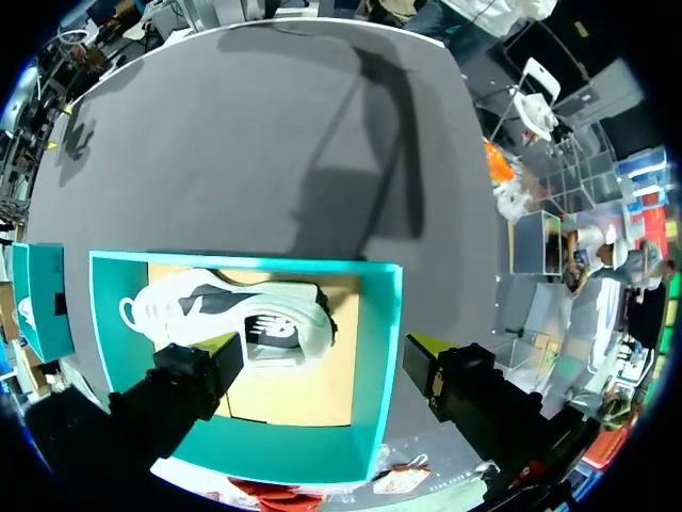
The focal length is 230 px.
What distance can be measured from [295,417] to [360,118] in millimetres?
520

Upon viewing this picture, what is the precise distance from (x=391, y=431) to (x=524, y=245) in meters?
1.652

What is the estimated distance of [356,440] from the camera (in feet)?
0.848

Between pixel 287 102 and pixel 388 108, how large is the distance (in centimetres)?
18.3

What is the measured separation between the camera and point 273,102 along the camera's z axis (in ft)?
1.060

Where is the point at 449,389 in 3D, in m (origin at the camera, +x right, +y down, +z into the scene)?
(0.042, 0.049, 0.063)

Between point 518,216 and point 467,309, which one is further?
point 518,216

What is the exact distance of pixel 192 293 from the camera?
24.2 cm

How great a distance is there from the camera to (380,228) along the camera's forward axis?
0.334 m

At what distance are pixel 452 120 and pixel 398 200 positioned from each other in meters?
0.242

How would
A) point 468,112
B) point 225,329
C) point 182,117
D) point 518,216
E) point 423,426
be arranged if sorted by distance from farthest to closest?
point 518,216
point 468,112
point 423,426
point 182,117
point 225,329

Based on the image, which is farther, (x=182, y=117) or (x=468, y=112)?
(x=468, y=112)

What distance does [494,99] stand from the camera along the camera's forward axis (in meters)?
1.274

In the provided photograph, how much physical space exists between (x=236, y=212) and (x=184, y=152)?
16.7cm

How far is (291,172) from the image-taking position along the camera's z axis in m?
0.323

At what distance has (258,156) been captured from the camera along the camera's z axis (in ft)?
1.045

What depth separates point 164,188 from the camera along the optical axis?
300 mm

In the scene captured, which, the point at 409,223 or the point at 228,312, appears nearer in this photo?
the point at 228,312

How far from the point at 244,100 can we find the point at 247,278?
0.318 metres

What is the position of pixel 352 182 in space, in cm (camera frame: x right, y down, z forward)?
(2.9, -11.0, 33.2)

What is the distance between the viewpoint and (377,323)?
0.231m

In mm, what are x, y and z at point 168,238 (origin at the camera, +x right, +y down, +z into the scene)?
(-271, -28, 300)

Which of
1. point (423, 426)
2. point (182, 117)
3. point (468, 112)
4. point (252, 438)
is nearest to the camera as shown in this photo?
point (252, 438)
